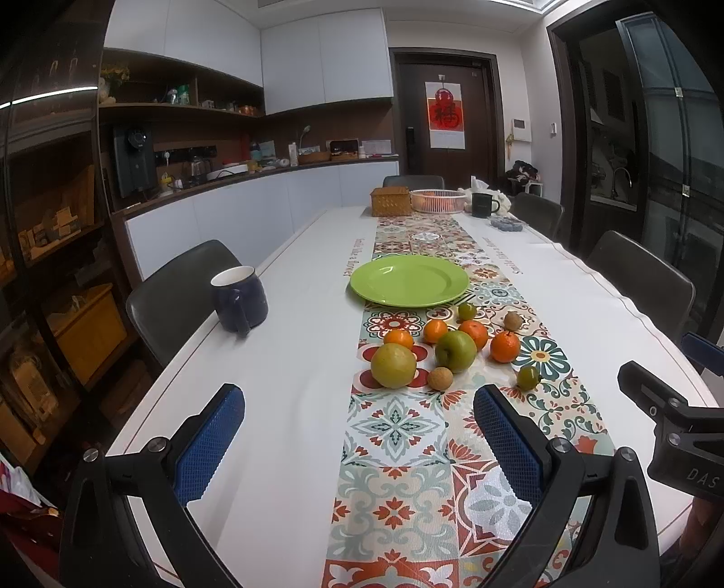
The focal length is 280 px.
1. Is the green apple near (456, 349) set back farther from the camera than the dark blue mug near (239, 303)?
No
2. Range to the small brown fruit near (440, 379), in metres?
0.284 metres
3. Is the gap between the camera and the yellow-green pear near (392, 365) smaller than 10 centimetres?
No
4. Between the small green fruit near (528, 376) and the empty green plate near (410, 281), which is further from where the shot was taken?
The empty green plate
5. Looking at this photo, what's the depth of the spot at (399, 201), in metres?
1.040 metres
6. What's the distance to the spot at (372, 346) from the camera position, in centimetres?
37.3 centimetres
